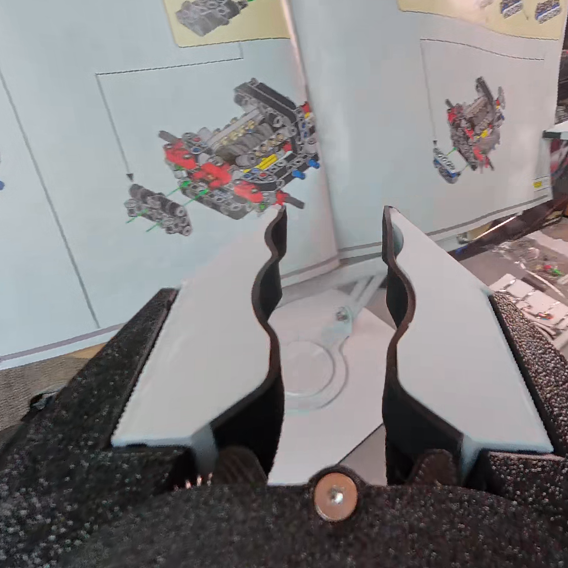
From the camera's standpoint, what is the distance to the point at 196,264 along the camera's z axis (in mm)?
183

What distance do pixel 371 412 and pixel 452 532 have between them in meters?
0.301

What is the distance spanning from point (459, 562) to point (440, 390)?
28 millimetres

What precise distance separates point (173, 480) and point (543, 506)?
0.054 metres

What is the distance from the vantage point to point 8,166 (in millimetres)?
161

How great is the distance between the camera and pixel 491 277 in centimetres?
47.6

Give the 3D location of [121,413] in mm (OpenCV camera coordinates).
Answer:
(-27, 22, 73)

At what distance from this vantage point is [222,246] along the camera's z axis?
7.32 inches

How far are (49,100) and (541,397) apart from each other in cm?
19.2

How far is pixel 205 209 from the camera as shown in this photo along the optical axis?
0.602 ft

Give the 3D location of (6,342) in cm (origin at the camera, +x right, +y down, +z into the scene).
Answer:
(-11.0, 2.2, 17.5)

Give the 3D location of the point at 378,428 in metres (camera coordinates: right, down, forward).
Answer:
(0.081, 0.120, 0.325)

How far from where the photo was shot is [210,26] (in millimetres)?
168

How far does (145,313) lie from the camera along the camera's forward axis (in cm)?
9.3

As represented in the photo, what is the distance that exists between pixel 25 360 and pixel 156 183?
0.090m

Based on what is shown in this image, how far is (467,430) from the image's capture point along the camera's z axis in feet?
0.206

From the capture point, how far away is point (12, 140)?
6.30 inches
